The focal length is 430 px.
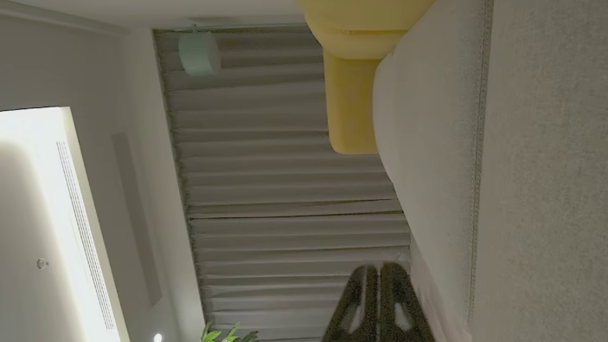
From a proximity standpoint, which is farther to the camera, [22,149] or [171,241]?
[171,241]

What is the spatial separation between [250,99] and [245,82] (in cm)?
13.6

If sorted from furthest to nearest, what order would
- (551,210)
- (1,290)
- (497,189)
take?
(1,290) > (497,189) > (551,210)

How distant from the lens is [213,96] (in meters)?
3.96

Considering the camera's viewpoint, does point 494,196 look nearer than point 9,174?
Yes

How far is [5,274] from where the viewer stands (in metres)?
2.51

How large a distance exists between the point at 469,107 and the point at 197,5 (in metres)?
2.66

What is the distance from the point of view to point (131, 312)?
143.57 inches

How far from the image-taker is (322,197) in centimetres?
396.5

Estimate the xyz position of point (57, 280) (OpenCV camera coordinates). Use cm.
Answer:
(-155.7, 70.3, 288.9)

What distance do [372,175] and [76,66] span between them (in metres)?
2.34

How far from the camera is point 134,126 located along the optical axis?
404.4 centimetres

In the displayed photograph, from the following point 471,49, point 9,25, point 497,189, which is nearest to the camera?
point 497,189

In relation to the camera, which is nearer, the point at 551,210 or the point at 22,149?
the point at 551,210

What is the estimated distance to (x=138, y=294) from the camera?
149.22 inches

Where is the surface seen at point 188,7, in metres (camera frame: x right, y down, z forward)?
(-0.691, -0.992, 2.980)

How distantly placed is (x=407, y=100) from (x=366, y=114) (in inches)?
74.95

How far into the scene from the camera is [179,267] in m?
4.24

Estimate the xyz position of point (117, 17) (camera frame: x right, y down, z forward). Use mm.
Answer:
(-1247, -1018, 3326)

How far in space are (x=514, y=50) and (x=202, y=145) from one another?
388.4cm

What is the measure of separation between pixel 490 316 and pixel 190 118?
153.42 inches

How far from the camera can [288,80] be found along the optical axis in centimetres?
384.5

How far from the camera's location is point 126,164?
386.4cm
